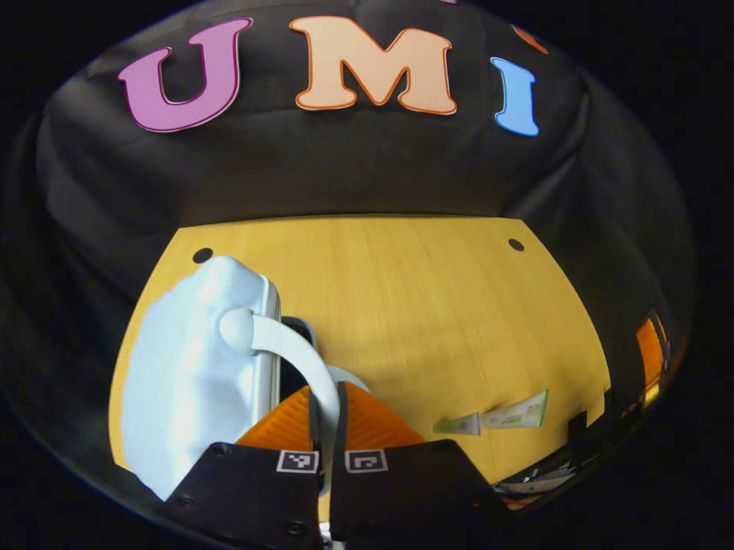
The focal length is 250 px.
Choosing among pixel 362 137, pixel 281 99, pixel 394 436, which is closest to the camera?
pixel 394 436

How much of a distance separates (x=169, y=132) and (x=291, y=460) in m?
0.597

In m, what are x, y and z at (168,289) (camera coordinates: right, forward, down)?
(-0.463, 0.436, 0.037)

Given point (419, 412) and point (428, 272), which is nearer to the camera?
point (419, 412)

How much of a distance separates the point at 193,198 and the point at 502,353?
0.790m

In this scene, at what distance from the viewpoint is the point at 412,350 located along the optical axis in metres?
0.411

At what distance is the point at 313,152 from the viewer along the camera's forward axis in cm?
43.7

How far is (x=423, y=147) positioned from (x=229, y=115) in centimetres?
40.8

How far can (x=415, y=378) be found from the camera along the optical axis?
0.376 m

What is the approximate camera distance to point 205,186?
435 millimetres

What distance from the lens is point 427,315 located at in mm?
462

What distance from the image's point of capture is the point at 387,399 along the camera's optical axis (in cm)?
34.6

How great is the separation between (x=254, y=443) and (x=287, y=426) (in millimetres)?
19

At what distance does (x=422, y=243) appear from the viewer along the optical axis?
596 millimetres

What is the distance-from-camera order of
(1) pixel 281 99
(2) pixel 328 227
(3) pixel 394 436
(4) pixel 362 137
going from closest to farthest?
1. (3) pixel 394 436
2. (1) pixel 281 99
3. (4) pixel 362 137
4. (2) pixel 328 227

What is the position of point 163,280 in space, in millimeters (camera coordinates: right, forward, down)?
(-496, 448, 14)

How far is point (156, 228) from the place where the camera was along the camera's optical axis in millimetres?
473

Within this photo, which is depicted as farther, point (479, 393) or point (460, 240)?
point (460, 240)

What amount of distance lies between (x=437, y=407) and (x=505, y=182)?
63.1cm

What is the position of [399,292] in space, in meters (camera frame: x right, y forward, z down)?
(0.067, 0.494, 0.039)

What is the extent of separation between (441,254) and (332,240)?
266 mm

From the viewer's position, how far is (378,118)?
0.393 metres

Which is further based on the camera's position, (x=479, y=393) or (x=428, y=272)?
(x=428, y=272)
